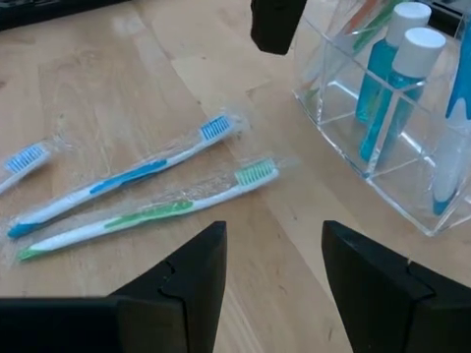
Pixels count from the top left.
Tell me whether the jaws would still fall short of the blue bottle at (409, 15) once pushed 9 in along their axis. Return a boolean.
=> False
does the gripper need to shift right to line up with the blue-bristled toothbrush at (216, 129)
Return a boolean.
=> False
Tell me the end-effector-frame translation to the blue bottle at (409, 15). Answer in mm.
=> Shift 91 mm right, 82 mm up and 122 mm forward.
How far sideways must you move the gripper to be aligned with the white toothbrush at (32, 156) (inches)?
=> 7.1 in left, roughly.
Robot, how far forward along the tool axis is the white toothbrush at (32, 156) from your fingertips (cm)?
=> Close to 14.8 cm.
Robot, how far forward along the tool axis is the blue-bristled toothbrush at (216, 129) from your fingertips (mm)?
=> Close to 165 mm.
